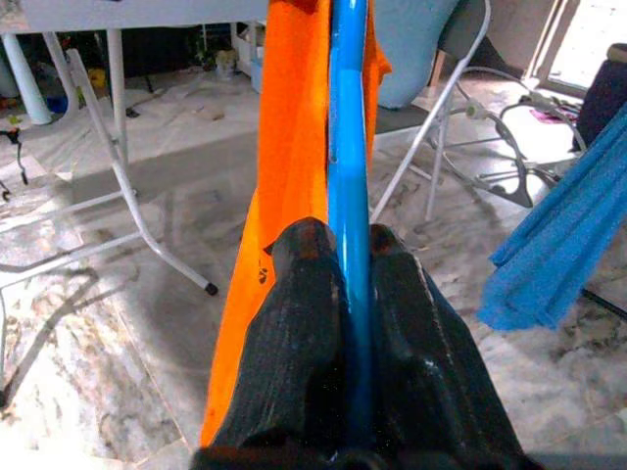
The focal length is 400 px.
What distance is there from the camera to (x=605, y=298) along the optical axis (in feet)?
3.673

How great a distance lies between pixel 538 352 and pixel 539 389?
102mm

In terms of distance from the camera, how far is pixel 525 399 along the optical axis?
87.1 cm

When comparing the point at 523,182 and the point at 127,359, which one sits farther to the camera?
the point at 523,182

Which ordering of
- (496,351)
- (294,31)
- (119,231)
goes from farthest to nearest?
(119,231), (496,351), (294,31)

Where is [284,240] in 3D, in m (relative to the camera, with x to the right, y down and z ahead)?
(-0.006, 0.002, 0.087)

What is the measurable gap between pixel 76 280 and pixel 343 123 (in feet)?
3.829

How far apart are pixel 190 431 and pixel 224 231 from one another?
0.608m

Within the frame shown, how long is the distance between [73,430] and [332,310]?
0.932 m

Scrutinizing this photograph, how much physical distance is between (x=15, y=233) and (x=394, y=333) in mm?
1452

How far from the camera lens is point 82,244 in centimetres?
116.8

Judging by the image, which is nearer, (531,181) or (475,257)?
(475,257)

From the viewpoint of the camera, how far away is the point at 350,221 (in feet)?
0.267

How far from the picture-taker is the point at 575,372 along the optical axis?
36.55 inches

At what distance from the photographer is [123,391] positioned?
0.836 meters

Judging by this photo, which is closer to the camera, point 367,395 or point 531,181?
point 367,395

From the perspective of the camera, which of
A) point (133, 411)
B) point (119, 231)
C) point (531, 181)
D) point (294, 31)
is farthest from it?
point (531, 181)

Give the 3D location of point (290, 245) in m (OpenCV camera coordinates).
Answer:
(-0.005, 0.003, 0.082)

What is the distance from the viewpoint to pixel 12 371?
2.814ft

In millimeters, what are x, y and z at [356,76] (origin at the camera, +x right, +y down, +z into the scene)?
(11, -41, 106)

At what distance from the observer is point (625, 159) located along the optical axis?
0.623 m

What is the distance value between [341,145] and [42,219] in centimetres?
127.5

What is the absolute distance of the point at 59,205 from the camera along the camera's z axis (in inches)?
51.36
